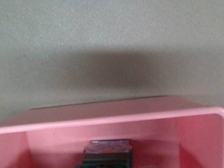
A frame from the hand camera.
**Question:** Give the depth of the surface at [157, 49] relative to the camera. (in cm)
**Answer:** Approx. 18.2 centimeters

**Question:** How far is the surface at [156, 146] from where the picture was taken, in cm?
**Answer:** Approx. 19.3 centimeters

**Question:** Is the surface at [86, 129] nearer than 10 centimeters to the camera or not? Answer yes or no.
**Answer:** No

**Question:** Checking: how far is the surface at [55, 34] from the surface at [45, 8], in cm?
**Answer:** Approx. 2.0 centimeters

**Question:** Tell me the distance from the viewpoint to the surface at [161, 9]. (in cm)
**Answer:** Approx. 17.8 centimeters

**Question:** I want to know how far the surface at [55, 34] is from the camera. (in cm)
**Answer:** Approx. 18.0 centimeters

